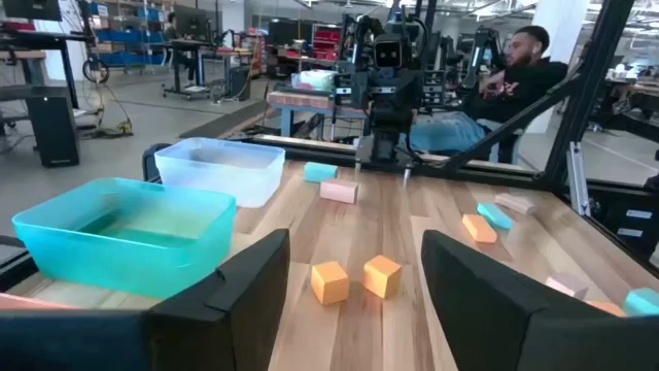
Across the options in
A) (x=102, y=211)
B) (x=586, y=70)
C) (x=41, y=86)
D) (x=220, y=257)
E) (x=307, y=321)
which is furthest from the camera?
(x=41, y=86)

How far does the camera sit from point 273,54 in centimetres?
455.8

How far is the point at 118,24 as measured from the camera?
4.097 meters

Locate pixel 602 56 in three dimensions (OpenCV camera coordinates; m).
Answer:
(0.499, -0.244, 0.607)

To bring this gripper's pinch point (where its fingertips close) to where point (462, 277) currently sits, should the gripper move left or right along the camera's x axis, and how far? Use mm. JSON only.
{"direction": "right", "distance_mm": 22}

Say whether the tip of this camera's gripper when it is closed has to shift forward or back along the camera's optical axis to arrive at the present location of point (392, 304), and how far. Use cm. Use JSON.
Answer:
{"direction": "forward", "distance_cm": 24.5}

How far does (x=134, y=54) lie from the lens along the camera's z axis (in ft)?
14.067

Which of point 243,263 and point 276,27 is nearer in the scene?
point 243,263

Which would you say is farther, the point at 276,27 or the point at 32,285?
the point at 276,27

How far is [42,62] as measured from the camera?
3250mm

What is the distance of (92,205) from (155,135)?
352.5 centimetres

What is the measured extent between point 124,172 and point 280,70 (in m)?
2.800

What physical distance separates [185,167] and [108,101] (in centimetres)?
463.0

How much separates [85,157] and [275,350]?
11.375 ft

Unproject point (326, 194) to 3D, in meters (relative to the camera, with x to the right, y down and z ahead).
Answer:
(-0.009, 0.010, 0.582)

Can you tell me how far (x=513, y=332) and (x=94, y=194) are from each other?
47.8 cm

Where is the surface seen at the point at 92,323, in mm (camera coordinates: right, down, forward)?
(-25, 14, 34)

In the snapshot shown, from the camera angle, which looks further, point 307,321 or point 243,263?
point 307,321

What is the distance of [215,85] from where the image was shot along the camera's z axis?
186.76 inches

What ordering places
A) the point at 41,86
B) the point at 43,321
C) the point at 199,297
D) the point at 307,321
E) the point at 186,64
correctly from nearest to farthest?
the point at 43,321, the point at 199,297, the point at 307,321, the point at 41,86, the point at 186,64

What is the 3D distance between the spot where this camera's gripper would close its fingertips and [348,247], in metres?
0.342

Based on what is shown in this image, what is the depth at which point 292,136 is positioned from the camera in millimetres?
1814

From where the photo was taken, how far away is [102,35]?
4061 mm

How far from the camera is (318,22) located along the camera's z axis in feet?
14.468

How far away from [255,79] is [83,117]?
7.569 feet

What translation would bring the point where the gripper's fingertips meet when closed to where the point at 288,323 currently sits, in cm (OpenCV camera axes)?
(-5.1, 10.9, 20.9)

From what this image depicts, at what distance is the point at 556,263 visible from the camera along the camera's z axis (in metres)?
0.451
